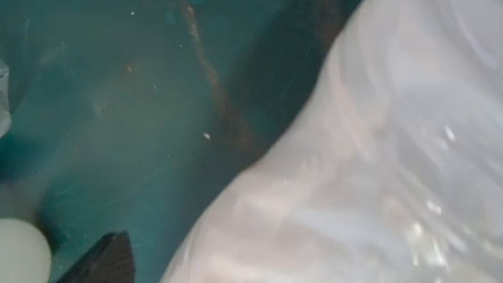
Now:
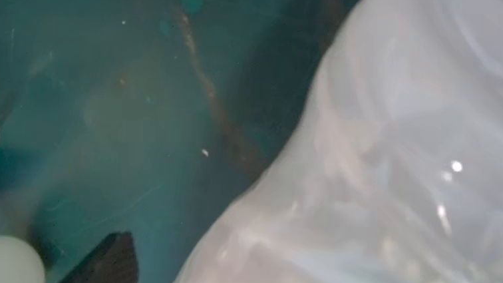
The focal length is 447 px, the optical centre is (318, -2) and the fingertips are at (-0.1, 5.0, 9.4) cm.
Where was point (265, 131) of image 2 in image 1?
[264, 115]
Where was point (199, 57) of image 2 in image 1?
[203, 45]
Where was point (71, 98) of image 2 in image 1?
[80, 86]
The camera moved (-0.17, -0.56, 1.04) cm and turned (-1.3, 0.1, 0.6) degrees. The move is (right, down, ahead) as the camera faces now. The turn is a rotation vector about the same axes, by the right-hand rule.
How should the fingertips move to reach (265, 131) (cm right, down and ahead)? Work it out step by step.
Match in image 1: (264, 115)
Lens distortion: small
With the camera's turn undone = (264, 115) rotated by (1.3, -0.1, -0.6) degrees = (265, 105)
Disparity in y = 105 - 131 = -26 px
Pixels from centre = 105 - (-2) = 107 px
Depth = (focal length × move down - pixels from centre × move ahead) / disparity = (447 × (-0.56) - 107 × 1.04) / (-26) = (-250.32 - 111.28) / (-26) = -361.6 / (-26) = 13.9 cm
Right of the camera ≈ -1.6 cm
Down from the camera ≈ 3.9 cm
From the fingertips = (right, down, depth) - fingertips = (-1.6, 3.9, 13.9) - (-0.1, 5.0, 9.4) = (-1.5, -1.1, 4.5) cm
Between the fingers? no
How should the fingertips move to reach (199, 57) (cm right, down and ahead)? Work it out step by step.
Match in image 1: (203, 45)
Lens distortion: small
With the camera's turn undone = (203, 45) rotated by (1.3, -0.1, -0.6) degrees = (203, 36)
Disparity in y = 36 - 57 = -21 px
Pixels from centre = 36 - (-2) = 38 px
Depth = (focal length × move down - pixels from centre × move ahead) / disparity = (447 × (-0.56) - 38 × 1.04) / (-21) = (-250.32 - 39.52) / (-21) = -289.84 / (-21) = 13.8 cm
Right of the camera = (x - centre x) × depth / focal length = (199 - 318) × 13.8 / 447 = -3.7 cm
Down from the camera = (y - centre y) × depth / focal length = (57 - (-2)) × 13.8 / 447 = 1.8 cm
From the fingertips = (right, down, depth) - fingertips = (-3.7, 1.8, 13.8) - (-0.1, 5.0, 9.4) = (-3.6, -3.2, 4.4) cm
Between the fingers? no
